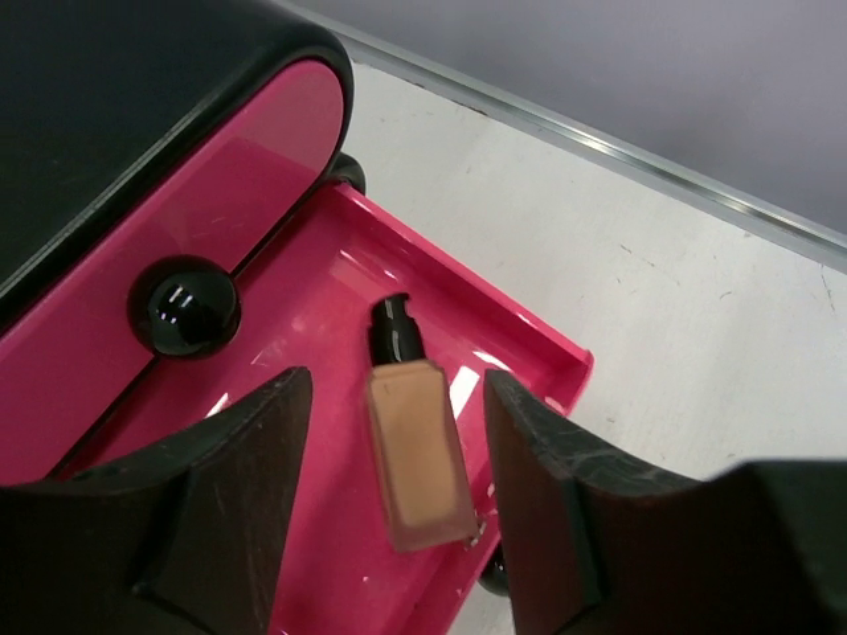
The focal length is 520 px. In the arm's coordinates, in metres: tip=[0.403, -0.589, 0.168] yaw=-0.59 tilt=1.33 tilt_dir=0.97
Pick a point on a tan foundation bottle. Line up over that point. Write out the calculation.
Tan foundation bottle: pixel (428, 503)
Spot straight below the gripper: (397, 433)
Offset right in the image ≈ 0.012 m
Offset up in the image ≈ -0.027 m
Image right, in the arm's axes = (cos(yaw), sin(yaw)) = (cos(-0.59), sin(-0.59)) = (0.831, -0.556)
Image up, in the arm's axes = (-sin(yaw), cos(yaw)) = (0.556, 0.831)
Move = offset right · image right + offset up · image up = 0.012 · (0.831, -0.556) + (-0.027) · (0.556, 0.831) = (-0.005, -0.029) m
Goal = tip + move = (0.403, -0.589) + (-0.005, -0.029) = (0.398, -0.618) m
Length of the move = √((-0.005)² + (-0.029)²) = 0.029 m
Lined up before the move (within 0.02 m)? 0.029 ≥ 0.02, so no
